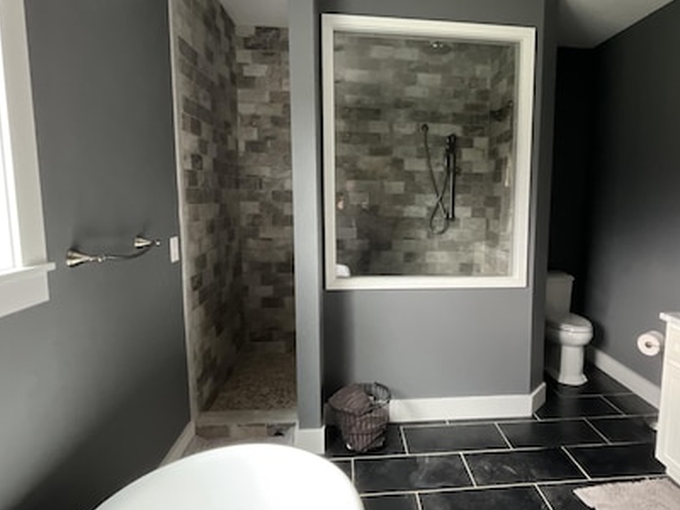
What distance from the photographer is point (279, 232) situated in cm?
355

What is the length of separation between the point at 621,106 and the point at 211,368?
3.34 meters

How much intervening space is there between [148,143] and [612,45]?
126 inches

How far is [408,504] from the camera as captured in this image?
1895 millimetres

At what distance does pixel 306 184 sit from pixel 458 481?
162 cm

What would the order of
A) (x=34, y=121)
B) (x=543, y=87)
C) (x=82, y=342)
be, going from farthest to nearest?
(x=543, y=87) > (x=82, y=342) > (x=34, y=121)

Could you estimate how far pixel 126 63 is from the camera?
177 centimetres

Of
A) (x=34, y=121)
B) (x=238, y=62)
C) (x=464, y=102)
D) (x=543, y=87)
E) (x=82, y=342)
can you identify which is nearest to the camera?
(x=34, y=121)

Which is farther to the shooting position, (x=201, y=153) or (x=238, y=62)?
(x=238, y=62)

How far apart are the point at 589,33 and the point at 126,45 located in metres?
2.99

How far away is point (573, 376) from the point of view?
2.87 metres

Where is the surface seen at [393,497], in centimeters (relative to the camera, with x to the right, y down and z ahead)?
(27, 111, 195)

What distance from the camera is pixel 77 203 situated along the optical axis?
4.87ft

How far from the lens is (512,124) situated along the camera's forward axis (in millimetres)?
2463

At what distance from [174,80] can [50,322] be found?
1391mm

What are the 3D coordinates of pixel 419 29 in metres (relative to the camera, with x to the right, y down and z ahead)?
(0.47, -1.28, 2.32)

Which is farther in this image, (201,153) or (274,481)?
(201,153)

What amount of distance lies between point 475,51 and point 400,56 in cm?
47

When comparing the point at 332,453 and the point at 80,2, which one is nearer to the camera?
the point at 80,2

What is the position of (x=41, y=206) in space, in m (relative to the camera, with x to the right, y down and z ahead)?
(-0.80, -0.14, 1.30)

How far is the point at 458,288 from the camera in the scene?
8.09 feet

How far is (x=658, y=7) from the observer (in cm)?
239

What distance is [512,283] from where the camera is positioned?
244cm
